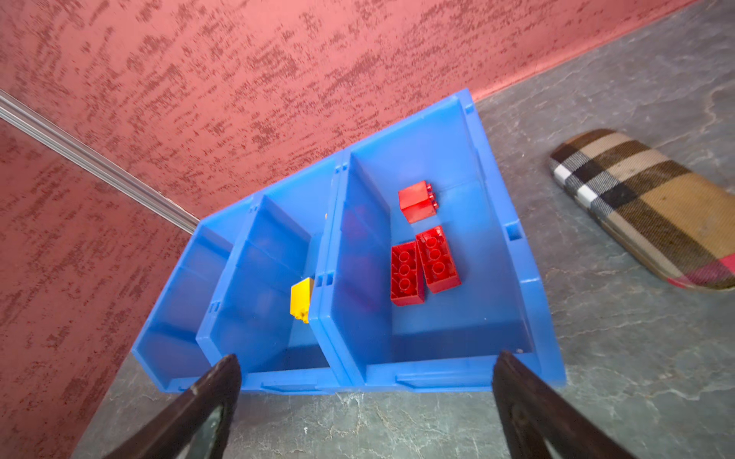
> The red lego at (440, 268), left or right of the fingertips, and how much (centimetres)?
8.4 centimeters right
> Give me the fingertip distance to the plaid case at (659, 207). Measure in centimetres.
25.2 centimeters
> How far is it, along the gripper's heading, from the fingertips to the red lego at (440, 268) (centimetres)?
16.0 centimeters
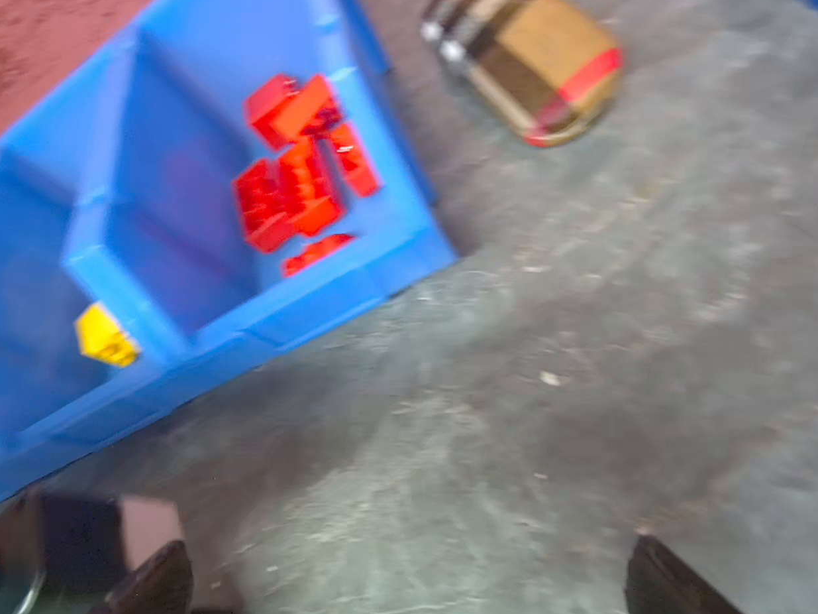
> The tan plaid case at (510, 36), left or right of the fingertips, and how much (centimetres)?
6.3 centimeters right
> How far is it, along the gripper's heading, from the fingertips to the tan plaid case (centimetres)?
22.3 centimeters
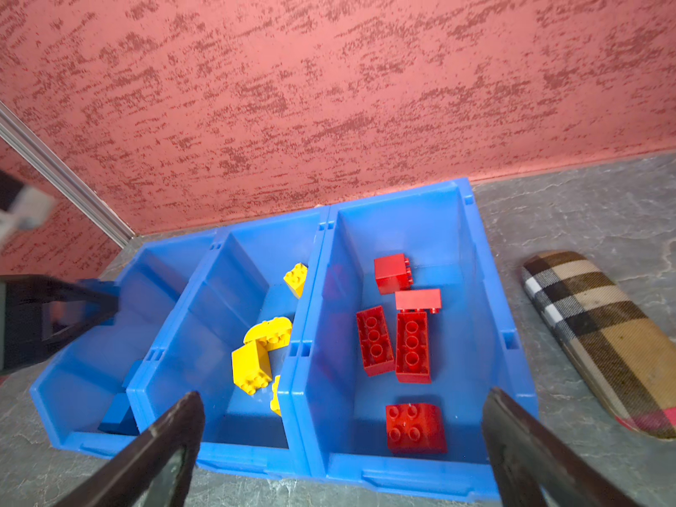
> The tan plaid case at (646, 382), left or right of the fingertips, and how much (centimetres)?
22.3 centimeters right
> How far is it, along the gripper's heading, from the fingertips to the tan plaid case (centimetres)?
7.7 centimeters
